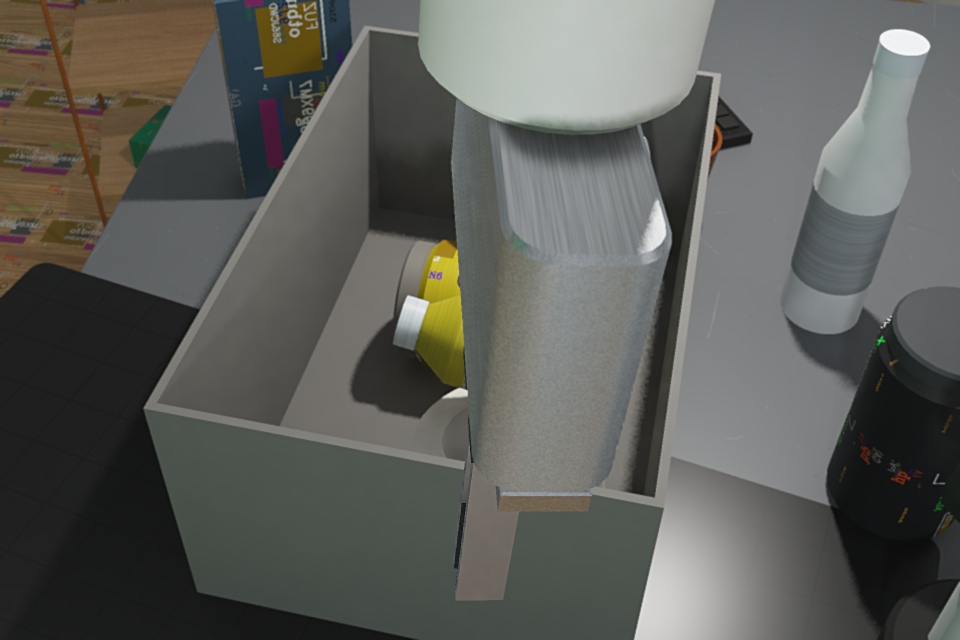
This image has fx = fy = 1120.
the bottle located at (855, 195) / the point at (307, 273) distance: 0.376 meters.
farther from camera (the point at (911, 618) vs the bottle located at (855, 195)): The bottle located at (855, 195).
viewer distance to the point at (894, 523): 0.699 meters.
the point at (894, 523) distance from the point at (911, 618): 0.076 meters.
